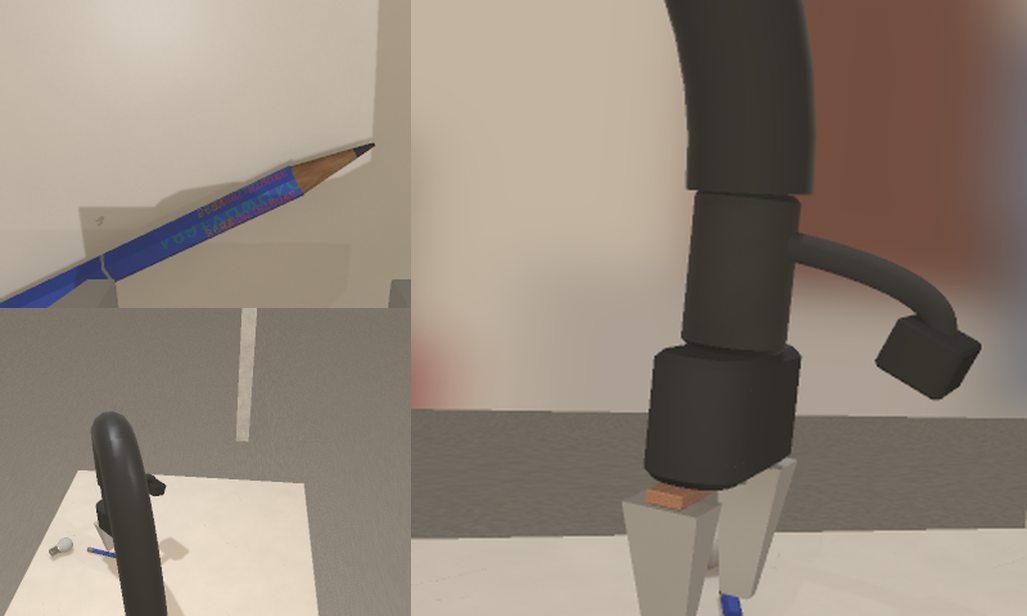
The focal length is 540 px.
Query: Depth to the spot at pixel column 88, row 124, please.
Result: 16.1 centimetres
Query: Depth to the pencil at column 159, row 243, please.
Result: 16.1 centimetres
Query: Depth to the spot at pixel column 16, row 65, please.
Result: 15.7 centimetres
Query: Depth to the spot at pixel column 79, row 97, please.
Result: 15.9 centimetres
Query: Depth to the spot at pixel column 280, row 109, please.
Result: 15.6 centimetres
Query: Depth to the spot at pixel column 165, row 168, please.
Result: 16.4 centimetres
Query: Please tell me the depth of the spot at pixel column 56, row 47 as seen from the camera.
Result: 15.5 centimetres
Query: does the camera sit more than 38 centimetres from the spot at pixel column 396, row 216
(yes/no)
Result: No
